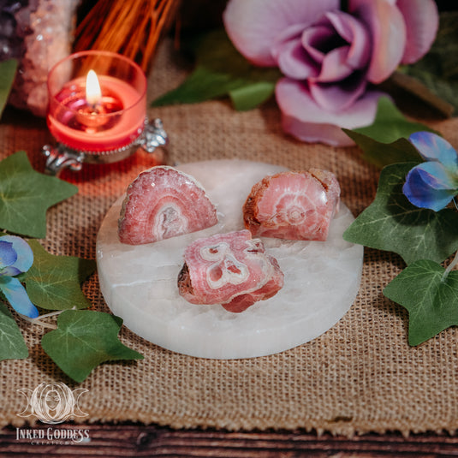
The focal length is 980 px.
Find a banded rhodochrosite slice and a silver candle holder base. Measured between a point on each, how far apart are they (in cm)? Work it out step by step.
Banded rhodochrosite slice: pixel (229, 271), depth ≈ 34.7 cm
Silver candle holder base: pixel (80, 157), depth ≈ 40.7 cm
Gap in the image plane ≈ 7.6 cm
Depth gap = 40.7 - 34.7 = 6.0 cm
Total distance = √(gap in the image plane² + depth gap²) = √(7.6² + 6.0²) = 9.7 cm
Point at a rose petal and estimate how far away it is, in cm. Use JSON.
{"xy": [319, 117], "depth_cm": 42.4}
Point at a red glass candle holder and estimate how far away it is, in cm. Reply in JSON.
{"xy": [98, 112], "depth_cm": 40.6}
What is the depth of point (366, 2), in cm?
41.8
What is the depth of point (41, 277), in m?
0.368
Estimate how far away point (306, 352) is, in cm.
36.0
